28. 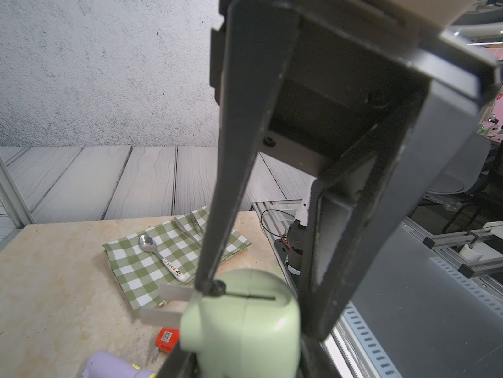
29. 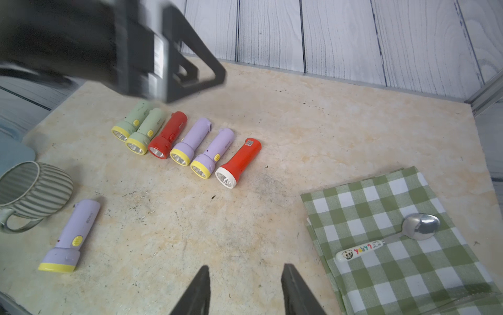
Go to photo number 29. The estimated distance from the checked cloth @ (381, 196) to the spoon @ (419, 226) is 6.3 cm.
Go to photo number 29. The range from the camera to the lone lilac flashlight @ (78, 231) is 32.2 cm.
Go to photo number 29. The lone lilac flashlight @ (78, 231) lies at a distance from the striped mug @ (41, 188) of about 10.6 cm.
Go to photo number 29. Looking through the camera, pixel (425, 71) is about 41.7 cm away.
